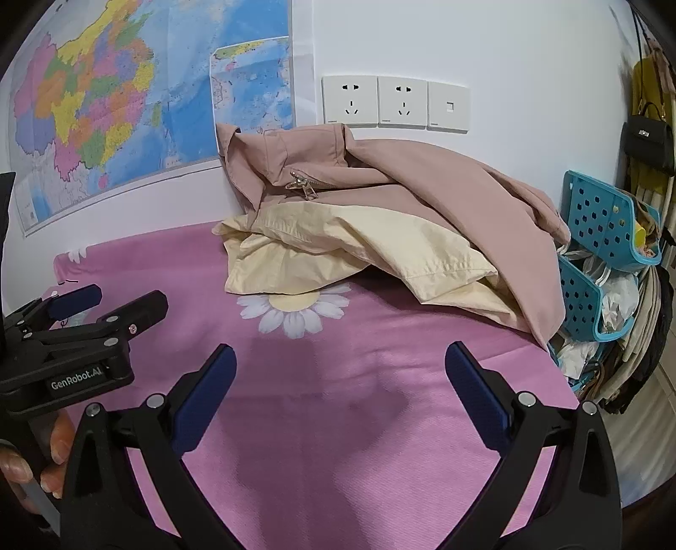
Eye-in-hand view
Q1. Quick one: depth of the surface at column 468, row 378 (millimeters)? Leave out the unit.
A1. 85

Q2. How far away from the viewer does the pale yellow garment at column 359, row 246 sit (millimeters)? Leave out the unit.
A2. 213

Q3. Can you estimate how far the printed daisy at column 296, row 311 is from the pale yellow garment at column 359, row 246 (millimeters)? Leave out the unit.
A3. 108

